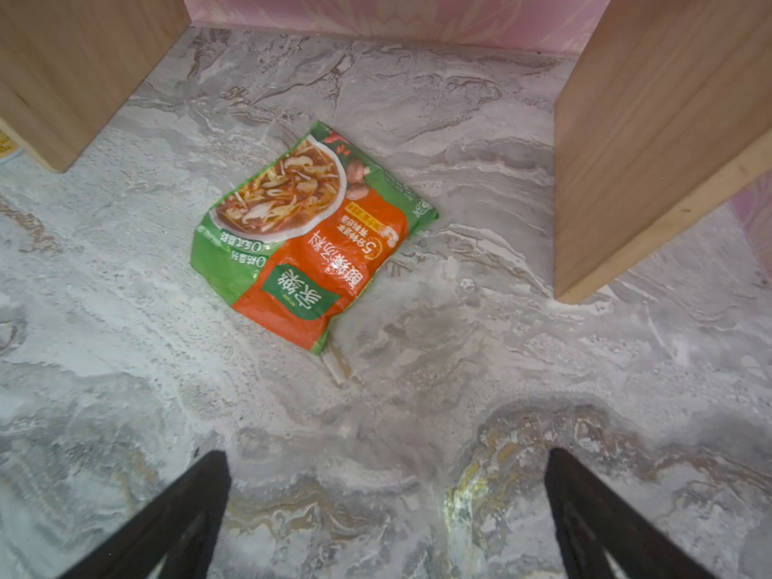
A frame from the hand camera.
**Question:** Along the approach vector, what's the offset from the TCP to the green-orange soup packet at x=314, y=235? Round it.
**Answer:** 0.14 metres.

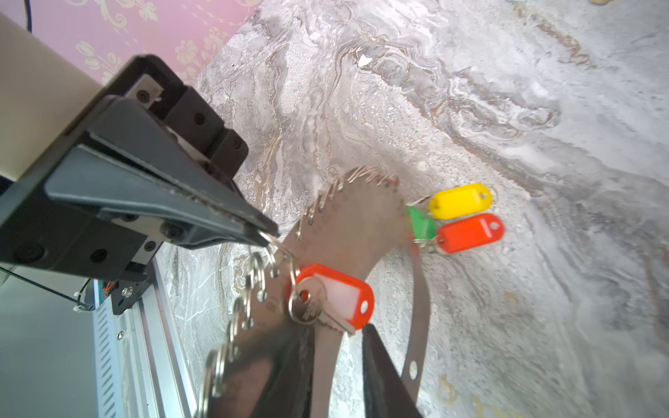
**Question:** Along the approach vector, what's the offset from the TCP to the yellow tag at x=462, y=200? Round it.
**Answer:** 0.10 metres.

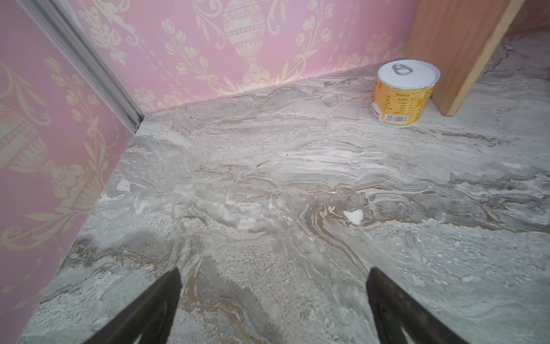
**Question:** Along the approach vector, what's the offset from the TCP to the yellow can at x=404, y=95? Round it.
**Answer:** 0.21 metres.

